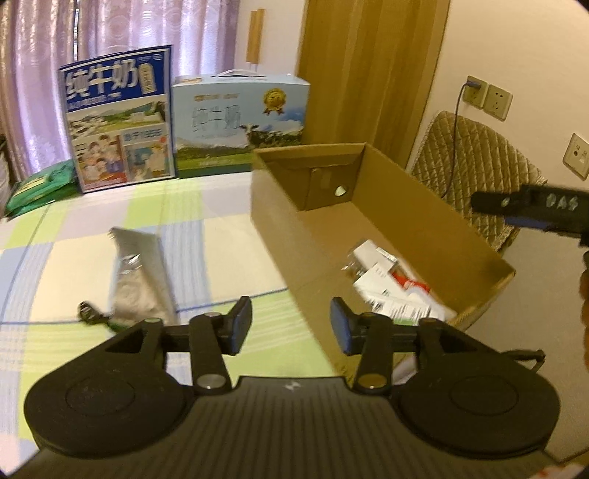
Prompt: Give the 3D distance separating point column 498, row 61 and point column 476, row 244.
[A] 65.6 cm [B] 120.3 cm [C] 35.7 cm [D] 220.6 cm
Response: A

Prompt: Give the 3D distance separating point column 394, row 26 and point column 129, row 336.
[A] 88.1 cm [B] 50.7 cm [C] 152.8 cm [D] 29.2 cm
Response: A

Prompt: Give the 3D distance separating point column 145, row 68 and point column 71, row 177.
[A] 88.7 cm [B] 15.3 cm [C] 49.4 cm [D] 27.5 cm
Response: D

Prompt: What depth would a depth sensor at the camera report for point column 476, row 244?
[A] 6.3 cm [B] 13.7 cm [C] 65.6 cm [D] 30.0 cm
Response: D

